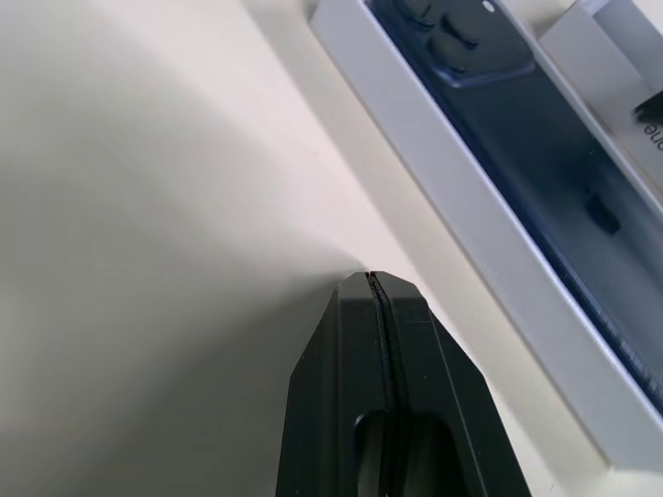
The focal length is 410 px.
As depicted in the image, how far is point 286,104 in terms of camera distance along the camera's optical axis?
119mm

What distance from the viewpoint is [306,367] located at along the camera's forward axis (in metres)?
0.065

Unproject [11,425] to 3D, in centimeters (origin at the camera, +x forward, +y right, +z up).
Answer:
(6.9, -5.5, -3.0)

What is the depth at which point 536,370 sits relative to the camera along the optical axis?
115mm

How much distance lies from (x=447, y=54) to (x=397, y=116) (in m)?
0.022

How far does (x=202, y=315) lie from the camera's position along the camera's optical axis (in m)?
0.087

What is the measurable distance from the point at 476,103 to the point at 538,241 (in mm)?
43

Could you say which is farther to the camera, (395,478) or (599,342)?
(599,342)

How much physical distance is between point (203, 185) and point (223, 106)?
26 mm

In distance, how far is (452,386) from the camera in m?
0.060

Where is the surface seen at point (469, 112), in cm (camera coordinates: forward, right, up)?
(11.2, 3.8, 3.8)

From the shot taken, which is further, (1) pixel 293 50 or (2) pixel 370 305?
(1) pixel 293 50

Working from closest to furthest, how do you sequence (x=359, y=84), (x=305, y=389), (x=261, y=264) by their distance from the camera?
(x=305, y=389), (x=261, y=264), (x=359, y=84)

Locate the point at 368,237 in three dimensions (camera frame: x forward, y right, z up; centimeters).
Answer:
(11.2, 1.0, 0.3)

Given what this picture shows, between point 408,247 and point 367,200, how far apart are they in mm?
18

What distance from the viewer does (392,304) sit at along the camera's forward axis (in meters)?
0.073

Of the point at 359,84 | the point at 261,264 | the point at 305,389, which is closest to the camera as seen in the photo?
the point at 305,389

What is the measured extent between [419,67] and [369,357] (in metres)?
0.085

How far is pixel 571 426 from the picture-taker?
0.368ft

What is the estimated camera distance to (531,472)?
0.333ft

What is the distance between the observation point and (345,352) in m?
0.064

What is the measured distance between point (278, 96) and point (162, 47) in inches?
1.33

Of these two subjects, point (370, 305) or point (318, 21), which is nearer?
point (370, 305)
